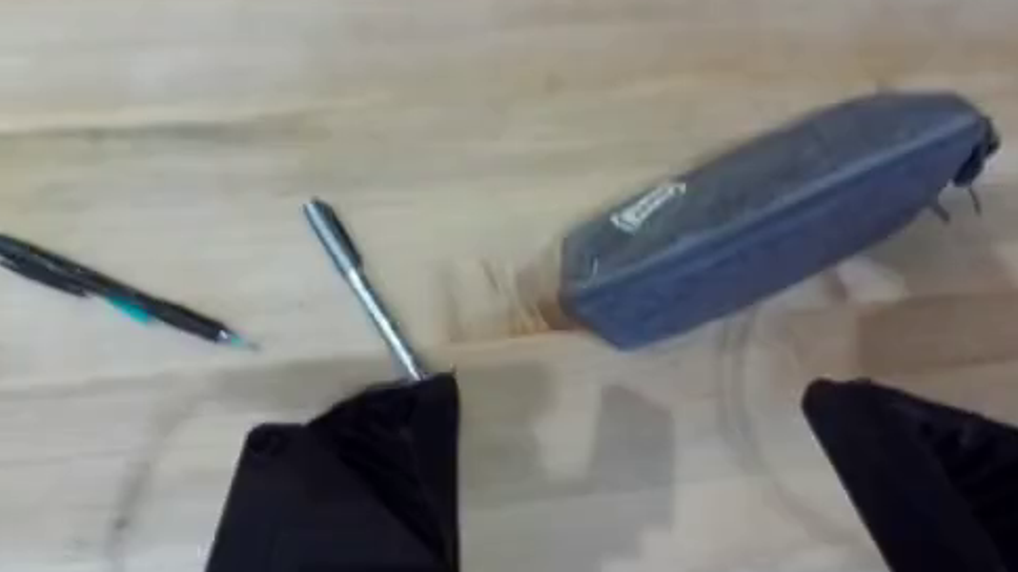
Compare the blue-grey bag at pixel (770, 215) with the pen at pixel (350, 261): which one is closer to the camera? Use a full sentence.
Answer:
The blue-grey bag at pixel (770, 215) and the pen at pixel (350, 261) differ in depth, and the closer of them is the blue-grey bag.
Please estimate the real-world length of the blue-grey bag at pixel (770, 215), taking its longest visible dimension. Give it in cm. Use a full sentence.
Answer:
The length of the blue-grey bag at pixel (770, 215) is about 21.9cm.
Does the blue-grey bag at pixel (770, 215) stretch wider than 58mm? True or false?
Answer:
True
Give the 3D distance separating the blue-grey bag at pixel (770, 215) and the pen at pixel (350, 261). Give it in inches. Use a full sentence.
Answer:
The straight-line distance between the blue-grey bag at pixel (770, 215) and the pen at pixel (350, 261) is 8.3in.
